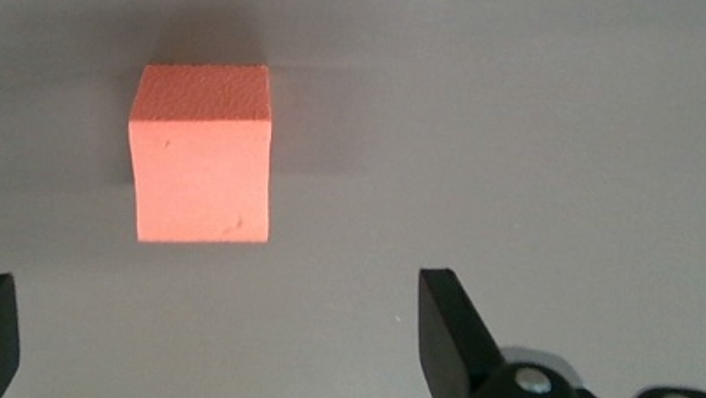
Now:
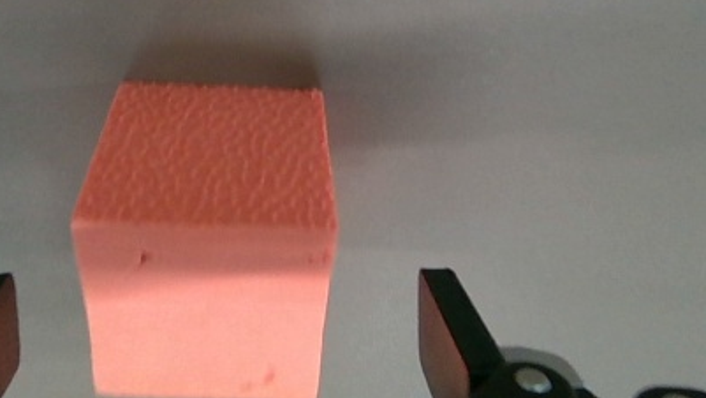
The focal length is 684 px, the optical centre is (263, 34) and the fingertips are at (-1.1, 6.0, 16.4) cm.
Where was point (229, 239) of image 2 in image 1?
[213, 130]
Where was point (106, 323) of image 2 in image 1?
[146, 187]
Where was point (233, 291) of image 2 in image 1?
[217, 161]
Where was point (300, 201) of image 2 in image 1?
[251, 110]
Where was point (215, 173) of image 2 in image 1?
[205, 101]
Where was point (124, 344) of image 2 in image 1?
[155, 201]
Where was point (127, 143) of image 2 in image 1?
[154, 90]
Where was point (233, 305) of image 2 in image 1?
[217, 171]
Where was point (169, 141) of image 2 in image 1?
[178, 89]
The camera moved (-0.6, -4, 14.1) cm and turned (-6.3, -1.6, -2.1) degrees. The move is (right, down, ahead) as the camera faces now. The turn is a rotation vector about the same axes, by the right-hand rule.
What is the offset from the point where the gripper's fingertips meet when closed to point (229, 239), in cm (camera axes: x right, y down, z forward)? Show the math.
In image 1: (213, 130)
Lens distortion: small
With the camera's turn undone = (213, 130) rotated by (6.3, 1.6, 2.1) degrees = (230, 53)
Disparity in y = 53 - 239 = -186 px
Pixels from centre = 53 - 34 = 19 px
Depth = (focal length * move down - pixels from centre * move ahead) / disparity = (684 * (-4) - 19 * 14.1) / (-186) = (-2736 - 267.9) / (-186) = -3003.9 / (-186) = 16.2 cm
Right of the camera = (x - centre x) * depth / focal length = (229 - 263) * 16.2 / 684 = -0.8 cm
Down from the camera = (y - centre y) * depth / focal length = (239 - 34) * 16.2 / 684 = 4.9 cm
From the fingertips = (right, down, depth) - fingertips = (-0.8, 4.9, 16.2) - (-1.1, 6.0, 16.4) = (0.3, -1.1, -0.2) cm
Is that point where the fingertips would close? maybe
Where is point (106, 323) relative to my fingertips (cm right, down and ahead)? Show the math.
In image 1: (146, 187)
Lens distortion: small
With the camera's turn undone = (146, 187) rotated by (6.3, 1.6, 2.1) degrees = (163, 105)
Disparity in y = 105 - 323 = -218 px
Pixels from centre = 105 - 34 = 71 px
Depth = (focal length * move down - pixels from centre * move ahead) / disparity = (684 * (-4) - 71 * 14.1) / (-218) = (-2736 - 1001.1) / (-218) = -3737.1 / (-218) = 17.1 cm
Right of the camera = (x - centre x) * depth / focal length = (106 - 263) * 17.1 / 684 = -3.9 cm
Down from the camera = (y - centre y) * depth / focal length = (323 - 34) * 17.1 / 684 = 7.2 cm
From the fingertips = (right, down, depth) - fingertips = (-3.9, 7.2, 17.1) - (-1.1, 6.0, 16.4) = (-2.8, 1.2, 0.7) cm
Is that point where the fingertips would close? maybe
